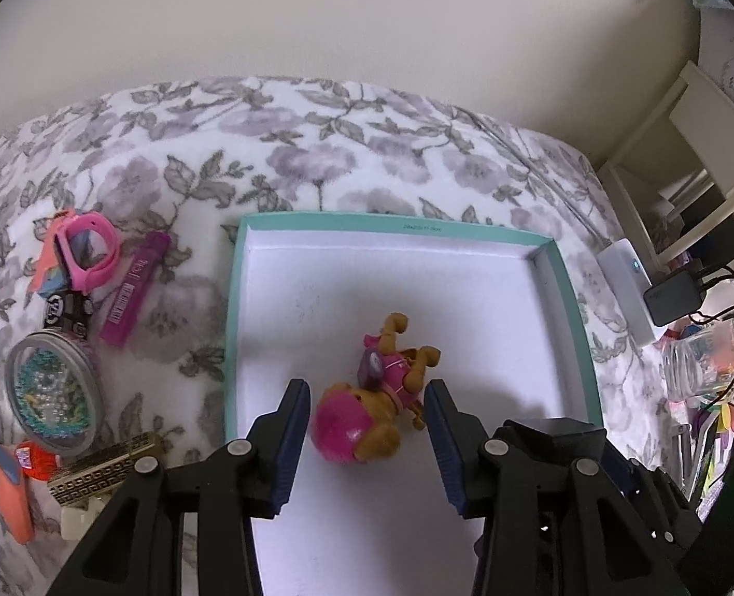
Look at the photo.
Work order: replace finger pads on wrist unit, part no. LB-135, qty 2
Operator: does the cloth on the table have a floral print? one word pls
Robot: Yes
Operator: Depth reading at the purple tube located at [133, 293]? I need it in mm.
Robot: Approx. 159 millimeters
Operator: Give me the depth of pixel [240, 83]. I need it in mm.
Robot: Approx. 275 millimeters
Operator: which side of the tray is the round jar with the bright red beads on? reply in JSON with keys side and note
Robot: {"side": "left", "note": "the beads are mostly teal and silvery white, not bright red"}
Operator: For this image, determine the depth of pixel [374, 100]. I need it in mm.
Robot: Approx. 297 millimeters
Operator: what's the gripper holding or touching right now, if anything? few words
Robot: nothing, jaws look open
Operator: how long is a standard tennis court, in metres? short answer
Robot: about 23.77 m
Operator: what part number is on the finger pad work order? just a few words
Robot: LB-135
